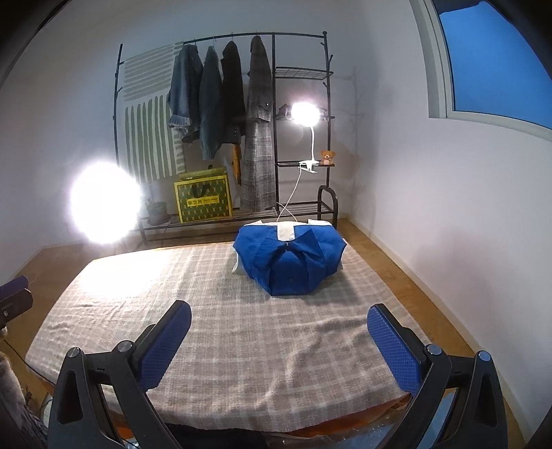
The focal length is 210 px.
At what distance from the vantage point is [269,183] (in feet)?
3.796

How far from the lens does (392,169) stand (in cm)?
121.0

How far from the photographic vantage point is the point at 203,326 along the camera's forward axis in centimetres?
41.6

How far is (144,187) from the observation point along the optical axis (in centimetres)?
124.2

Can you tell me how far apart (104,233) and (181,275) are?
0.535m

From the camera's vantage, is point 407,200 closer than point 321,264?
No

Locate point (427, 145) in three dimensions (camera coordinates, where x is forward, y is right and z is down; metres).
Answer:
(0.864, 0.794, -0.439)

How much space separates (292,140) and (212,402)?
163.1cm

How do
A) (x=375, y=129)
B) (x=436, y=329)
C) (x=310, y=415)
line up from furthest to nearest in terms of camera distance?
(x=375, y=129), (x=436, y=329), (x=310, y=415)

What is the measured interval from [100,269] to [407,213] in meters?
1.571

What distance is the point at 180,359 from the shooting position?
0.322 metres

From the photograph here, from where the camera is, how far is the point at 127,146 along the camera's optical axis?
41.21 inches

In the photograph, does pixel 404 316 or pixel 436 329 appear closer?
pixel 404 316

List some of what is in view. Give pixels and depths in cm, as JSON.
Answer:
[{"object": "black metal clothes rack", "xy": [272, 86], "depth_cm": 92.5}, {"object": "checked bedspread", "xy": [241, 331], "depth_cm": 40.6}, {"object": "clip lamp", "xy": [305, 112], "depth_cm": 94.3}]

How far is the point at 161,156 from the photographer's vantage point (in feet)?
3.693

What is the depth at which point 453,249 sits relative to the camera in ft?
2.420

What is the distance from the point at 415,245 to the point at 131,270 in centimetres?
136.8

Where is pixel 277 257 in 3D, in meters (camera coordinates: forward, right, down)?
(0.567, 0.005, 0.088)
